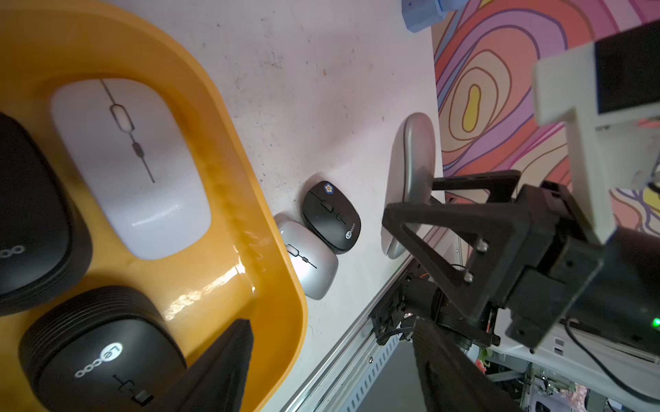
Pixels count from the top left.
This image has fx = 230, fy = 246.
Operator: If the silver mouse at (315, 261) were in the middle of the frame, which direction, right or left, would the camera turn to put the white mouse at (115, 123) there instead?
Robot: Left
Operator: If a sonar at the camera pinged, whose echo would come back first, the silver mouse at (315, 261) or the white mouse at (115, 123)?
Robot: The white mouse
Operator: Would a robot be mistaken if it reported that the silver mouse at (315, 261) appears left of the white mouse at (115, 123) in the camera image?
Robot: Yes
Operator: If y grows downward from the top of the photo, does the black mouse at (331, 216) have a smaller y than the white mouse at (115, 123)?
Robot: No
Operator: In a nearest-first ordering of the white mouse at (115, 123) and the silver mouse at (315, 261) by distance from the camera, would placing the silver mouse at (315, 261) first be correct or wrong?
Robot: Wrong
